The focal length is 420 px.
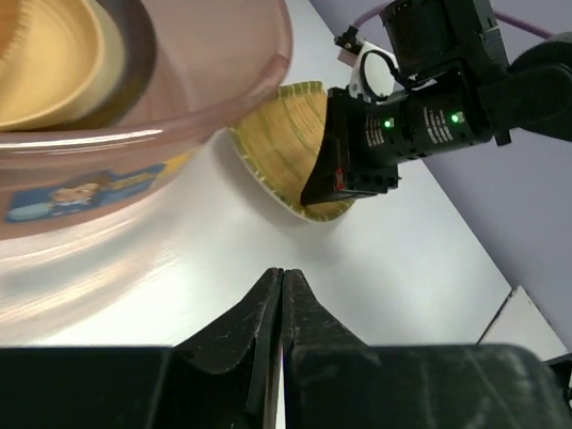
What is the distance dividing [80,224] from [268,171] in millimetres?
191

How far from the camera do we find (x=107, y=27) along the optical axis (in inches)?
14.33

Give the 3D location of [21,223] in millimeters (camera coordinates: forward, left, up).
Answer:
(289, 181, -6)

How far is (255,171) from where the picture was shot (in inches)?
17.23

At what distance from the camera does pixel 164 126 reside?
0.244 metres

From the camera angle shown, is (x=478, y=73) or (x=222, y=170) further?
(x=222, y=170)

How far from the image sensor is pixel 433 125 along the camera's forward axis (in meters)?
0.317

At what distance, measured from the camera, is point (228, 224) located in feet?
1.372

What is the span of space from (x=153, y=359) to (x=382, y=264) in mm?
497

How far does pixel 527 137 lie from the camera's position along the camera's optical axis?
591 mm

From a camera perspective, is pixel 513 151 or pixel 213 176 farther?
pixel 513 151

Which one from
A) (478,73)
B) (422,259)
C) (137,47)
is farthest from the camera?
(422,259)

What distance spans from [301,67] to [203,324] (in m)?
0.420

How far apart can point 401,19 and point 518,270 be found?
514 mm

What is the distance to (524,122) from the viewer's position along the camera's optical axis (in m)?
0.274

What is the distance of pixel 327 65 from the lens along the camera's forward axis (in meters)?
0.660

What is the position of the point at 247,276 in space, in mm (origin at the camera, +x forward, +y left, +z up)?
(400, 37, -60)

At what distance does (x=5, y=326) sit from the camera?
0.927 feet

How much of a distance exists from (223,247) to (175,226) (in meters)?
0.049

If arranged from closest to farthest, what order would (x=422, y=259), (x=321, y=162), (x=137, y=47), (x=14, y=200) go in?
(x=14, y=200), (x=137, y=47), (x=321, y=162), (x=422, y=259)

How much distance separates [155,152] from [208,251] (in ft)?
0.465

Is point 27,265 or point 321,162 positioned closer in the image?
point 27,265

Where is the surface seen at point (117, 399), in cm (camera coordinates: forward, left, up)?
(3.2, 1.3, -1.4)
